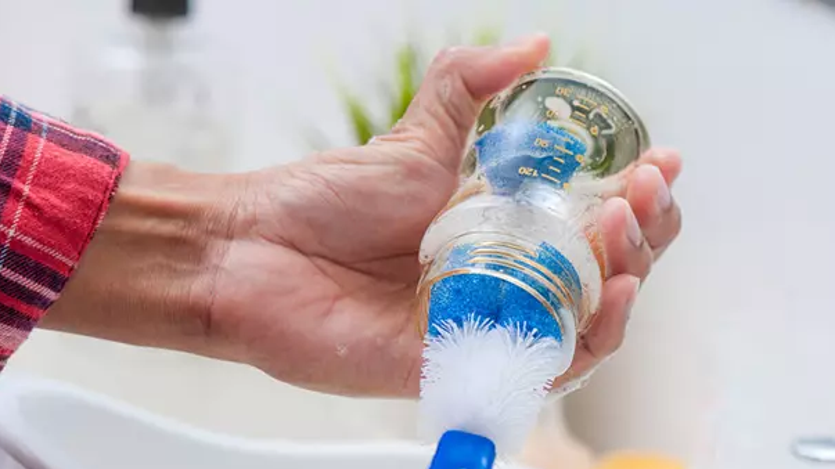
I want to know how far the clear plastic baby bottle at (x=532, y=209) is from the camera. Approx. 30.7 in.
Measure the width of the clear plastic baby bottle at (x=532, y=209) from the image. Approx. 2.4 in.
